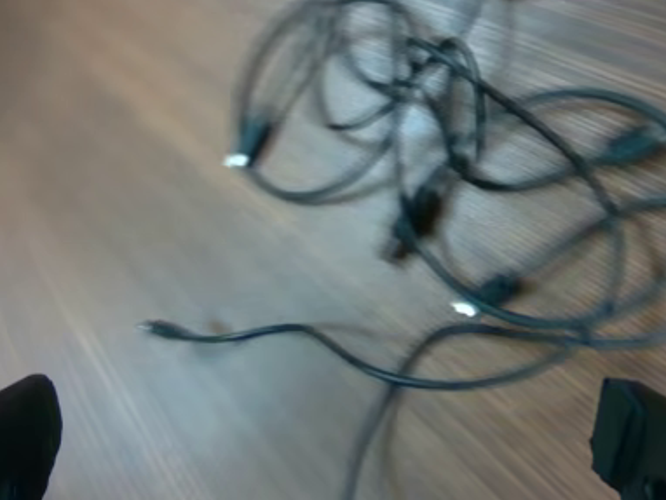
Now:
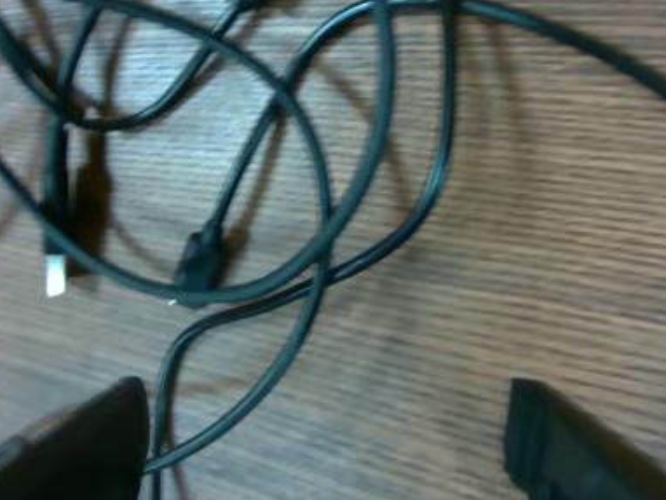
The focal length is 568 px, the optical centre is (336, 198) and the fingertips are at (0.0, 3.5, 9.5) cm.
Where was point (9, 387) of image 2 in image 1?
[305, 295]
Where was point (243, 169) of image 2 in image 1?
[551, 254]
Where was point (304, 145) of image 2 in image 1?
[601, 263]
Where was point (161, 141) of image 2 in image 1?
[499, 207]
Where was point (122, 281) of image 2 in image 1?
[431, 274]
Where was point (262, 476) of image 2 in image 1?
[454, 436]
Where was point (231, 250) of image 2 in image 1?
[517, 292]
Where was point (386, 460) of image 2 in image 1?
[546, 470]
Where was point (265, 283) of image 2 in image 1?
[535, 321]
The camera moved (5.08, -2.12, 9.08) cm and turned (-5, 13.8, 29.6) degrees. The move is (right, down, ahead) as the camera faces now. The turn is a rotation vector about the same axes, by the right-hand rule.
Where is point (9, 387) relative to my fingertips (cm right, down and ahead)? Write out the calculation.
Match in image 1: (305, 295)
Lens distortion: small
Corrected for the turn = (305, 295) rotated by (5, -13.8, -29.6) degrees = (212, 287)
Disparity in x = 212 − 9 = 203 px
Pixels from centre = 212 − 336 = -124 px
Depth = (focal length × move right − pixels from centre × move ahead) ÷ disparity = (568 × 5.08 − (-124) × 9.08) ÷ 203 = (2885.44 − (-1125.92)) ÷ 203 = 4011.36 ÷ 203 = 19.8 cm
Right of the camera ≈ -11.5 cm
Down from the camera ≈ 6.7 cm
Offset = (right, down, depth) − fingertips = (-11.5, 6.7, 19.8) − (0.0, 3.5, 9.5) = (-11.5, 3.2, 10.3) cm
Is that point where the fingertips would close? no
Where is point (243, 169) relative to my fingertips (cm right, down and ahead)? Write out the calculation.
Match in image 1: (551, 254)
Lens distortion: small
Corrected for the turn = (551, 254) rotated by (5, -13.8, -29.6) degrees = (398, 131)
Disparity in x = 398 − 243 = 155 px
Pixels from centre = 398 − 336 = 62 px
Depth = (focal length × move right − pixels from centre × move ahead) ÷ disparity = (568 × 5.08 − 62 × 9.08) ÷ 155 = (2885.44 − 562.96) ÷ 155 = 2322.48 ÷ 155 = 15.0 cm
Right of the camera = (x − centre x) × depth ÷ focal length = (243 − 336) × 15.0 ÷ 568 = -2.5 cm
Down from the camera = (y − centre y) × depth ÷ focal length = (169 − 198) × 15.0 ÷ 568 = -0.8 cm
Offset = (right, down, depth) − fingertips = (-2.5, -0.8, 15.0) − (0.0, 3.5, 9.5) = (-2.5, -4.3, 5.5) cm
Is that point where the fingertips would close? no
